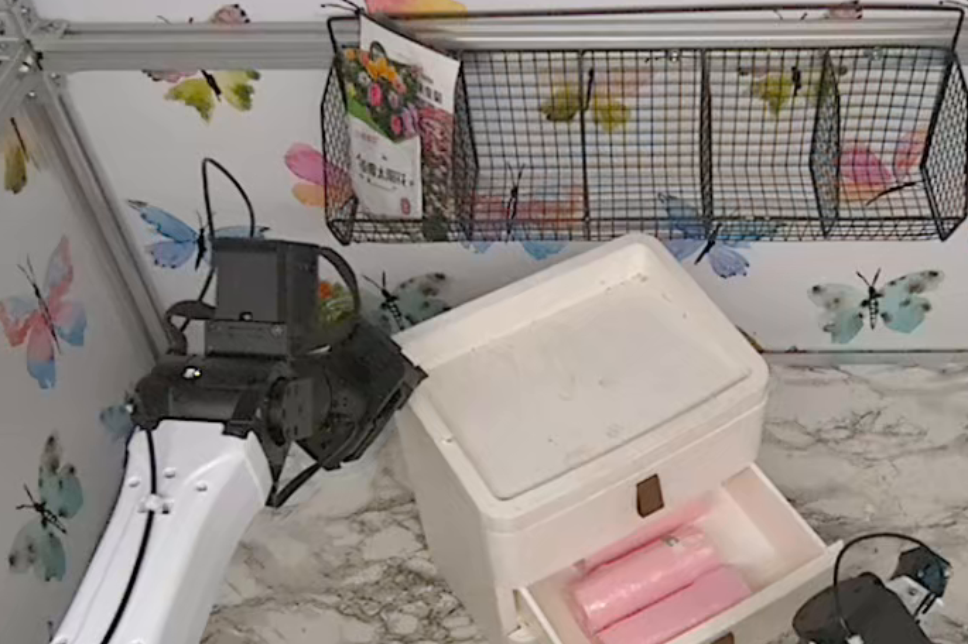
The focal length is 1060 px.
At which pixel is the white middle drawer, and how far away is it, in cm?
(623, 623), 88.0 cm
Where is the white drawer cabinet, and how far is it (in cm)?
(584, 435), 85.0 cm
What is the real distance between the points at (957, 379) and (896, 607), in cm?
64.7
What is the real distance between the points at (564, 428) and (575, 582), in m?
0.135
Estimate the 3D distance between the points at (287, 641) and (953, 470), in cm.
69.9
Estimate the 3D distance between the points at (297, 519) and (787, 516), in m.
0.509
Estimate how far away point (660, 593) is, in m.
0.893
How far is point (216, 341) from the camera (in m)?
0.631
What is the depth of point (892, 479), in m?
1.129
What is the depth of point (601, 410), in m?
0.863
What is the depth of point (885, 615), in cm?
63.3
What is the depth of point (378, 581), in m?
1.044
